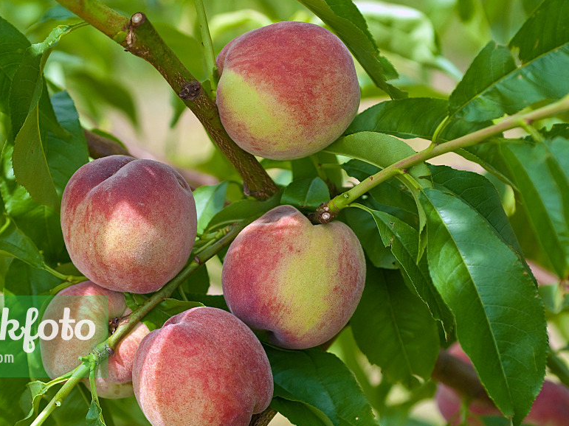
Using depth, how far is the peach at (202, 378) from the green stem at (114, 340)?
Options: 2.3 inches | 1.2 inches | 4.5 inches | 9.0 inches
2.3 inches
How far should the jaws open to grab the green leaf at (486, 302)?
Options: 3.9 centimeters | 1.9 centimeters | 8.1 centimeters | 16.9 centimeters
3.9 centimeters
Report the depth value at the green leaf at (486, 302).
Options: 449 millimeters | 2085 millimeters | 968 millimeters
449 millimeters
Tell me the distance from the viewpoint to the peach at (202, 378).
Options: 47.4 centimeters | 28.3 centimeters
47.4 centimeters
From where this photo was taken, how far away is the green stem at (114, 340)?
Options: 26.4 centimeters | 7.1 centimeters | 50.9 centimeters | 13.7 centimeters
50.9 centimeters
